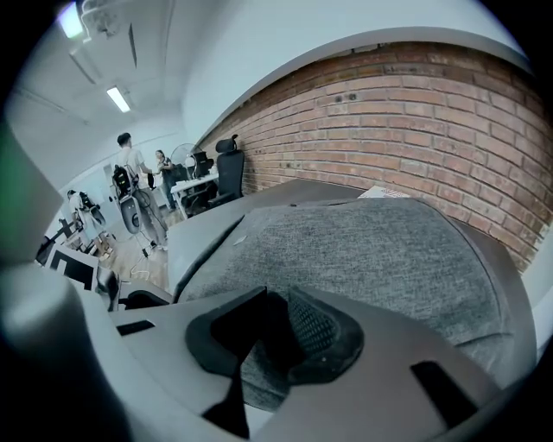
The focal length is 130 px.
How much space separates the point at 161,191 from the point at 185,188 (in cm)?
215.8

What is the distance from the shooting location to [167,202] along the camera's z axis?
9.189 feet

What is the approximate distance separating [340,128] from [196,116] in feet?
7.890

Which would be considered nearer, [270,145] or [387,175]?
[387,175]

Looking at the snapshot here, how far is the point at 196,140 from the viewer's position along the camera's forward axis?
209.3cm

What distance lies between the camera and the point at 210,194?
62.84 inches

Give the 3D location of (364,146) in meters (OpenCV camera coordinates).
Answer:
(0.390, -0.342, 0.477)

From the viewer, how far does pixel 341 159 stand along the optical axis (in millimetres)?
589

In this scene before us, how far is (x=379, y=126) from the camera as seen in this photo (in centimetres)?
38.6

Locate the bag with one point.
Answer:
(371, 249)

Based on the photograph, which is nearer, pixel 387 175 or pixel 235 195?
pixel 387 175

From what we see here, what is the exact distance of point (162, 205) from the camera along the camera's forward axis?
2.863m

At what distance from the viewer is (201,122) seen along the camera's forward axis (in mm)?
1537

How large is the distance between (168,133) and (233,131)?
10.854ft

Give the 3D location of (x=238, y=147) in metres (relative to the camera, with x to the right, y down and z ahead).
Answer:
(-0.438, -0.842, 1.317)

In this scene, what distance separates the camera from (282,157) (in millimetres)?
900

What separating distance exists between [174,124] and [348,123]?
178.02 inches

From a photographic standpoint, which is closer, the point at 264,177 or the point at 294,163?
the point at 294,163
